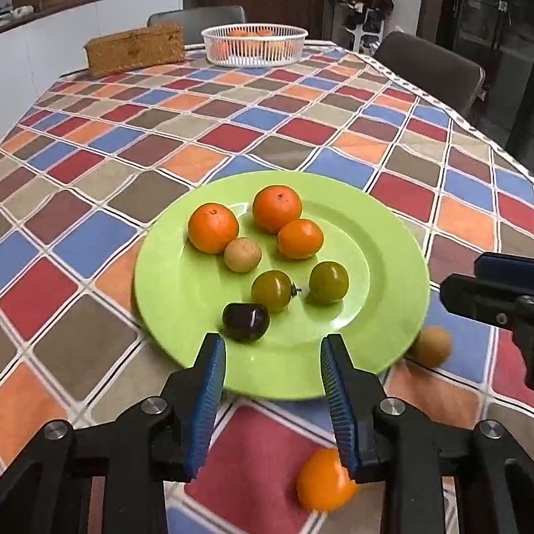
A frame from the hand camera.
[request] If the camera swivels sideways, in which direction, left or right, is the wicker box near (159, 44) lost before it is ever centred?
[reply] Right
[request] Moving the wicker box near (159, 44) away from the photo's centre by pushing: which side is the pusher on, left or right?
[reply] Right
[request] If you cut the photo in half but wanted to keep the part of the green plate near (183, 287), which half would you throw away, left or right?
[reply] Right
